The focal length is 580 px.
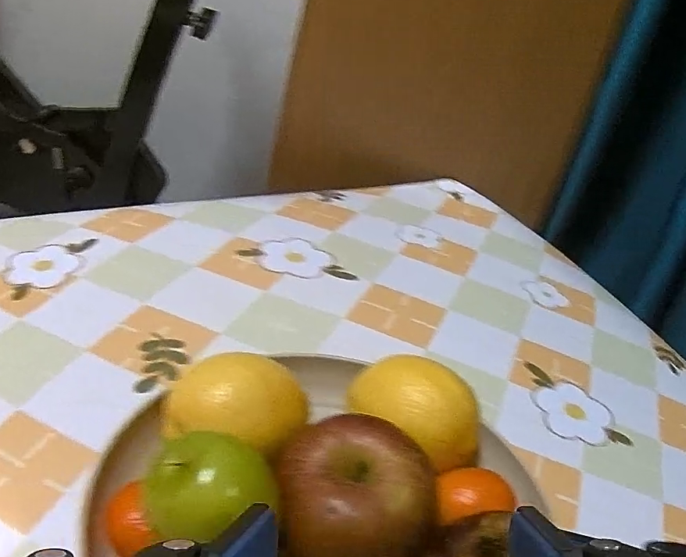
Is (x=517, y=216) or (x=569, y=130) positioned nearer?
(x=569, y=130)

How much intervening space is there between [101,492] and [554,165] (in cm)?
57.6

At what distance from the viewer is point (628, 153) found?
1.951 feet

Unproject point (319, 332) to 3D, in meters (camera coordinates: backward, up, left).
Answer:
(-0.358, -0.033, 0.015)

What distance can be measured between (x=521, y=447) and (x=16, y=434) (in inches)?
10.48

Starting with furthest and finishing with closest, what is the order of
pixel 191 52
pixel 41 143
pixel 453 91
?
pixel 191 52 > pixel 41 143 > pixel 453 91

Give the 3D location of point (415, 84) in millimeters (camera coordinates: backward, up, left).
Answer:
(-589, 205, -72)

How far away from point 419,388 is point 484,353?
5.58 inches

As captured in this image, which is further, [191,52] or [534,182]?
[191,52]

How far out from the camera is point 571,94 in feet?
1.90

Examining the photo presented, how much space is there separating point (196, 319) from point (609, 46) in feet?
1.64

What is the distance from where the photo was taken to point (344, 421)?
209 millimetres

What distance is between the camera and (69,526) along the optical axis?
212 millimetres

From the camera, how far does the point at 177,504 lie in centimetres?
16.6

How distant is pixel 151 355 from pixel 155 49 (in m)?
0.73

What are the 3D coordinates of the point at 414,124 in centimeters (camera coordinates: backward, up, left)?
(-61.4, 16.7, -7.4)

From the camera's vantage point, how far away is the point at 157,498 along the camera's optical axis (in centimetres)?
17.0

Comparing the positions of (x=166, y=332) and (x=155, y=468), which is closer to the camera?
(x=155, y=468)

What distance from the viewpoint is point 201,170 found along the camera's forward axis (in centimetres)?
127.3

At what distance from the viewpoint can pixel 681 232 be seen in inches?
20.73

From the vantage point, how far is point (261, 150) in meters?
1.26

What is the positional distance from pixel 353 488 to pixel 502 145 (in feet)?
1.68

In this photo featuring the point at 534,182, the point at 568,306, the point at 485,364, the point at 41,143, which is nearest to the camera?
the point at 485,364
